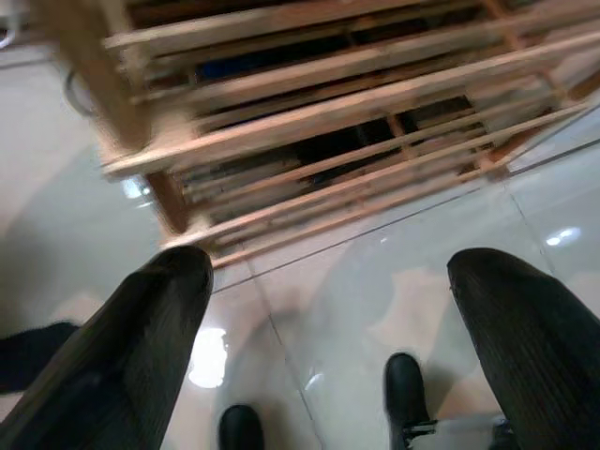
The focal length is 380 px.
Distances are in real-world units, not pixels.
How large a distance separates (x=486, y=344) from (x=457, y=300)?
0.081 ft

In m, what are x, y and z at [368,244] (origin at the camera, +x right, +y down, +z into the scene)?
(0.123, 0.038, 0.720)

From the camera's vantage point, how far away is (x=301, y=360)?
2.174 ft

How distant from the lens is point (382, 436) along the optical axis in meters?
0.644

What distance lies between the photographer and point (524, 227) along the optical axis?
2.545 feet

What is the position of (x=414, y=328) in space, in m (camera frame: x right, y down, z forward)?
(0.203, 0.190, 0.695)

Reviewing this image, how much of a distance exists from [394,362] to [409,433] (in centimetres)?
11.5

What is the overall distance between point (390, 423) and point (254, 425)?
8.86 inches

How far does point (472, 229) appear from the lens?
2.477ft

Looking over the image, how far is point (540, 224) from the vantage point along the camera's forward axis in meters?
0.784

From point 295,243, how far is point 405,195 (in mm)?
233

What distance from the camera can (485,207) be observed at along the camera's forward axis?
2.524ft

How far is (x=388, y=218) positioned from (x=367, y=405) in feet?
1.103

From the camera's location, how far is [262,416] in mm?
632

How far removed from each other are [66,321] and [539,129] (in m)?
0.831

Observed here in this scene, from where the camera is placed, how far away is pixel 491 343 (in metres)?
0.081

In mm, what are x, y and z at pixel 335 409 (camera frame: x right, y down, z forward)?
(54, 315, 648)

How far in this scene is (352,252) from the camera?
0.713 metres
